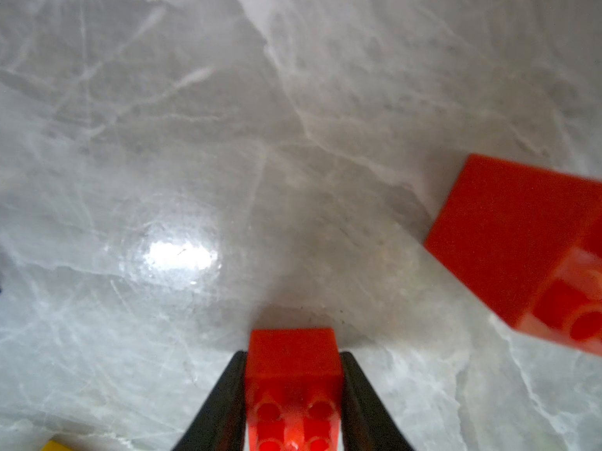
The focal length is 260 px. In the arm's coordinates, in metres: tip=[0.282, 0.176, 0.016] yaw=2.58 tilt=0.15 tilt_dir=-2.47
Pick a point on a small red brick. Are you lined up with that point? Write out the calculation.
Small red brick: at (292, 372)
Going straight down, the gripper lands at: (294, 366)
Offset right in the image ≈ -0.001 m
Offset up in the image ≈ 0.010 m (measured parallel to the ground, though from here the point appears below the landing spot)
Image right, in the arm's axes = (cos(yaw), sin(yaw)) = (cos(2.58), sin(2.58)) = (-0.846, 0.533)
Image up, in the arm's axes = (-sin(yaw), cos(yaw)) = (-0.533, -0.846)
Move = offset right × image right + offset up × image up = -0.001 × (-0.846, 0.533) + 0.010 × (-0.533, -0.846) = (-0.004, -0.009) m
Target = tip + move = (0.282, 0.176) + (-0.004, -0.009) = (0.278, 0.167) m
Distance to move = √((-0.004)² + (-0.009)²) = 0.010 m
Lined up (within 0.02 m)? 0.010 < 0.02, so yes
